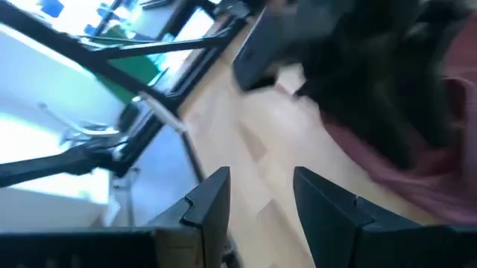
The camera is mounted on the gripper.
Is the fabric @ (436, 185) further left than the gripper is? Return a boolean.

false

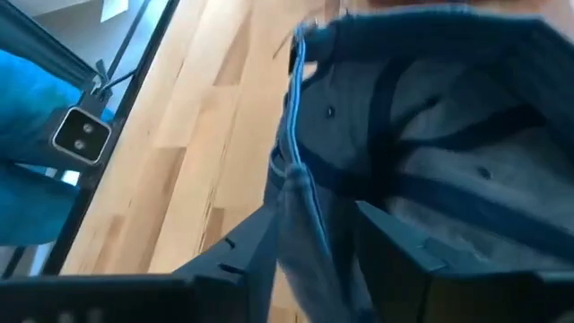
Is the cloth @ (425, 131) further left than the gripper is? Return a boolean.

false

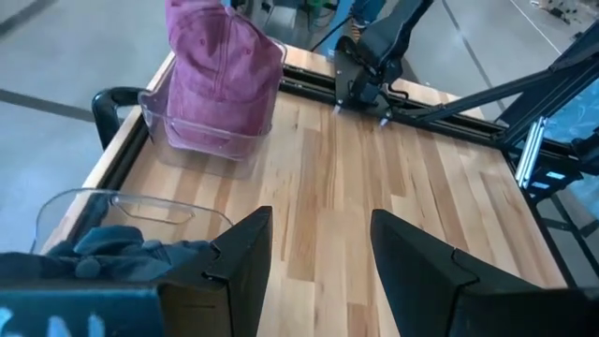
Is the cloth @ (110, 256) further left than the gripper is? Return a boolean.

true

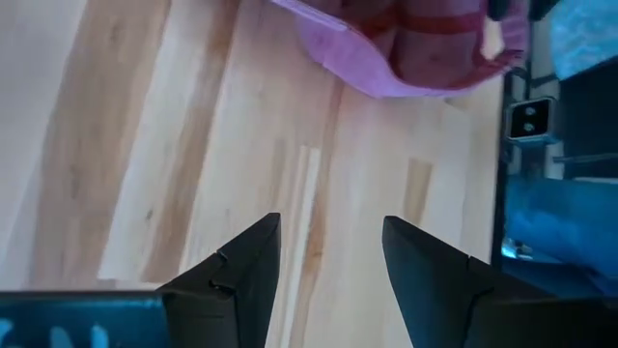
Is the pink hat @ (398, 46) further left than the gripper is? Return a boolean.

false

